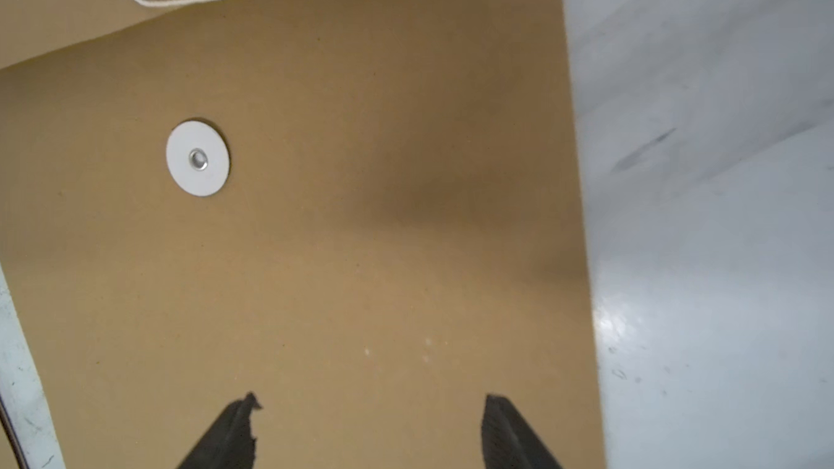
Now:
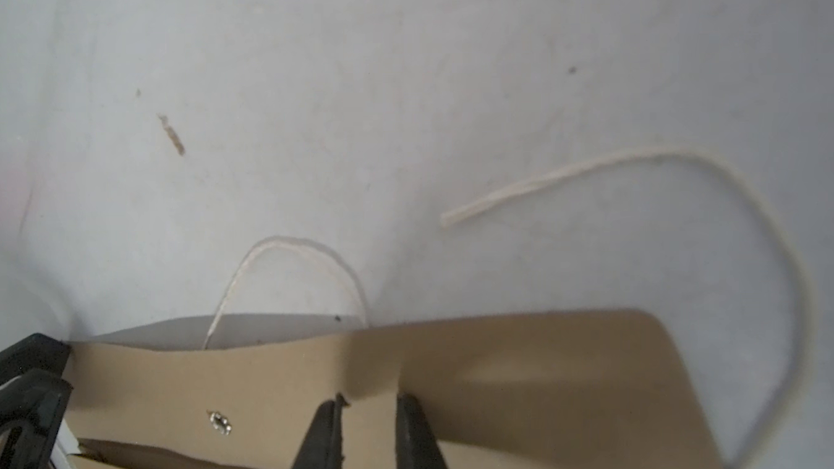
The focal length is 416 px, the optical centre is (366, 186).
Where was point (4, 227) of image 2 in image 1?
out of view
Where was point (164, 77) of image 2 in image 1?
out of view
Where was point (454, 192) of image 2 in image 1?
out of view
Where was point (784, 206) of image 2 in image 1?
out of view
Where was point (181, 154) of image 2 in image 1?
out of view
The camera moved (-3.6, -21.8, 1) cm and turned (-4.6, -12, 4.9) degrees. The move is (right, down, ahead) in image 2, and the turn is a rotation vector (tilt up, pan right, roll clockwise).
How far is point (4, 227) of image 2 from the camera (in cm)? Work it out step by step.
In image 1: out of view, so can't triangulate
Estimated depth ≈ 16.3 cm
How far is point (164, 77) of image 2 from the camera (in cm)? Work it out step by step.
In image 1: out of view, so can't triangulate
Estimated depth ≈ 10.1 cm
